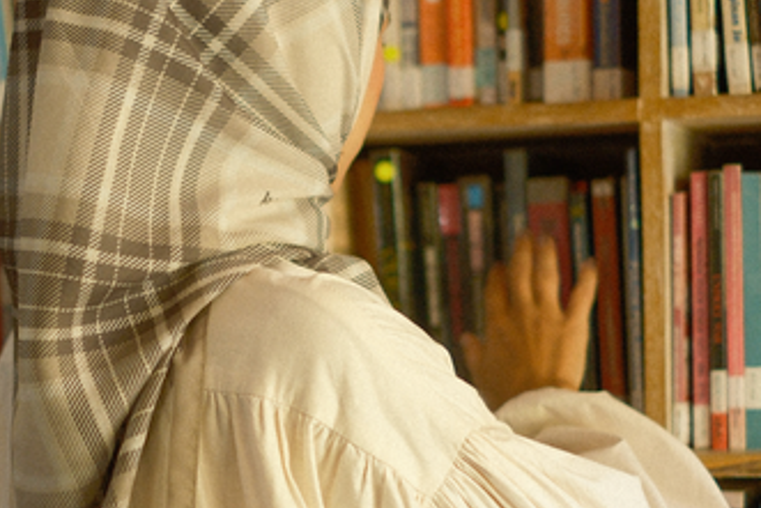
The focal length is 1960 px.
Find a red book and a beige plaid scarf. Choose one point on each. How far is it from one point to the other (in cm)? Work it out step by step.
Red book: at (734, 306), depth ≈ 159.8 cm
Beige plaid scarf: at (155, 228), depth ≈ 124.3 cm
Gap across the image ≈ 45.1 cm
Depth gap = 159.8 - 124.3 = 35.5 cm
Total distance = √(gap across the image² + depth gap²) = √(45.1² + 35.5²) = 57.4 cm
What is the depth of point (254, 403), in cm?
123.2
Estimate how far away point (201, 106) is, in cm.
125.6
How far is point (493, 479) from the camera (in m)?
1.252
